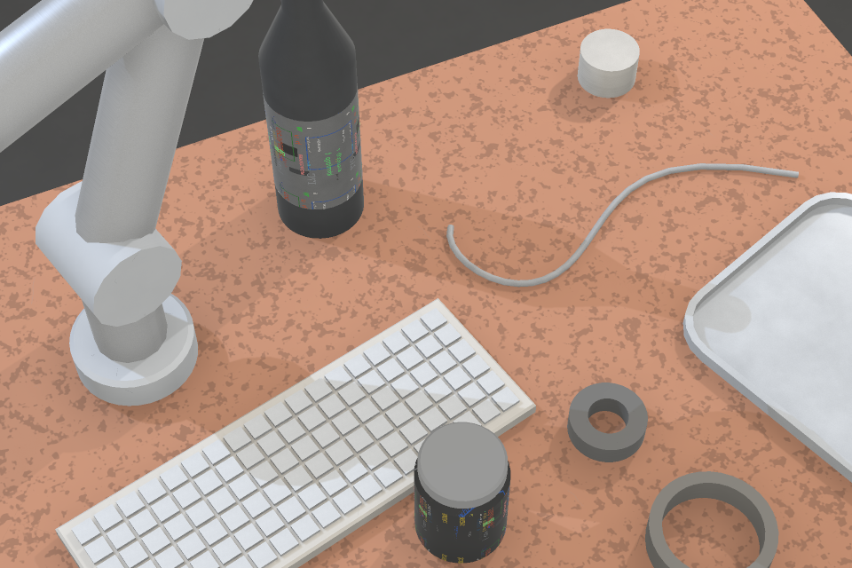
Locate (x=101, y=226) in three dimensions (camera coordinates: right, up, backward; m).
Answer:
(-0.231, 0.041, -1.079)

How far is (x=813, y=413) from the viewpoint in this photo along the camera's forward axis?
47.44 inches

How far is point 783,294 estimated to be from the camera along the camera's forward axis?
127.4 cm

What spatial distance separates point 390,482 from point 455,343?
13.6 cm

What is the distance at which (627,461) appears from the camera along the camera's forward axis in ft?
3.88

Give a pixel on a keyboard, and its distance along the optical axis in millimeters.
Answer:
[305,457], 1166 millimeters

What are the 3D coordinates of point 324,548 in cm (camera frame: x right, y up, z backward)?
(-7.6, -19.8, -113.5)

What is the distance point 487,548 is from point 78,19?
480 mm

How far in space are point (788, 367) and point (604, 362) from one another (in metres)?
0.15

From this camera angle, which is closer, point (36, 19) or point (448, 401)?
point (36, 19)

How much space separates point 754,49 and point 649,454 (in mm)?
464

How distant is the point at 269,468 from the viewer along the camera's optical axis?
1.16 meters

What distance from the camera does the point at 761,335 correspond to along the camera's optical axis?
49.16 inches

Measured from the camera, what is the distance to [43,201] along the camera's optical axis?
1339 mm

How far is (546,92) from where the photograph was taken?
4.639 ft

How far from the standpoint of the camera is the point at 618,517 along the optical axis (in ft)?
3.79

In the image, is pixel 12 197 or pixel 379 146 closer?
pixel 379 146

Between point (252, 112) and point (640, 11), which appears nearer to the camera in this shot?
point (640, 11)
